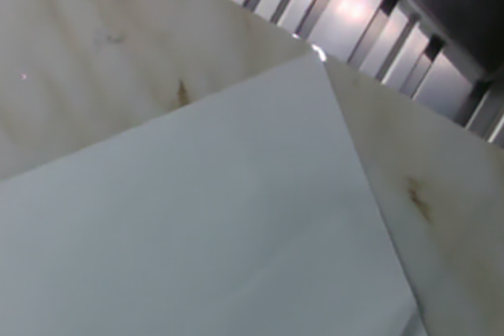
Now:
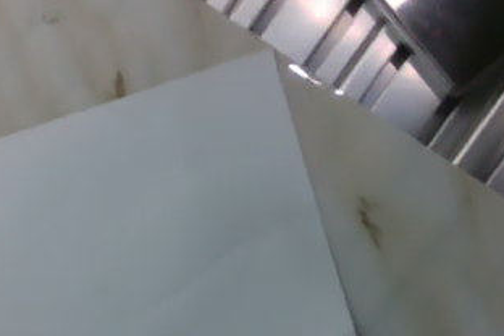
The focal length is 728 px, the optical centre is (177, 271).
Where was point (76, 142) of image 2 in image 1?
[148, 149]
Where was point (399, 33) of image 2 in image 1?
[431, 26]
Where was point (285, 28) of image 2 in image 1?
[327, 30]
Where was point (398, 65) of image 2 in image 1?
[432, 56]
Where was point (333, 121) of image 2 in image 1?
[378, 112]
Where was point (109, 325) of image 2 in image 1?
[189, 310]
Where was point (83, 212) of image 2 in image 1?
[158, 211]
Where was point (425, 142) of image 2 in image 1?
[462, 124]
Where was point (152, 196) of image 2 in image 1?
[220, 191]
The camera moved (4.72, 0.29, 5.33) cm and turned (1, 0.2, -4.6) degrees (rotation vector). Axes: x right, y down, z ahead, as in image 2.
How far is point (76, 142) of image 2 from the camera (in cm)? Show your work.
In image 1: (148, 149)
Lens distortion: small
Without the rotation = (148, 149) rotated by (-1, -0.2, 4.6) degrees = (155, 160)
Shift in x = 155 - 76 = 79 px
Pixels from centre = 155 - 177 = -22 px
Depth = (focal length * move right - pixels from centre * move ahead) / shift = (728 * 4.72 - (-22) * 5.33) / 79 = (3436.16 - (-117.26)) / 79 = 3553.42 / 79 = 45.0 cm
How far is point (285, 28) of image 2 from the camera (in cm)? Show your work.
In image 1: (327, 30)
Lens distortion: small
Without the rotation = (327, 30) rotated by (-1, -0.2, 4.6) degrees = (342, 57)
Shift in x = 342 - 285 = 57 px
Pixels from centre = 342 - 177 = 165 px
Depth = (focal length * move right - pixels from centre * move ahead) / shift = (728 * 4.72 - 165 * 5.33) / 57 = (3436.16 - 879.45) / 57 = 2556.71 / 57 = 44.9 cm
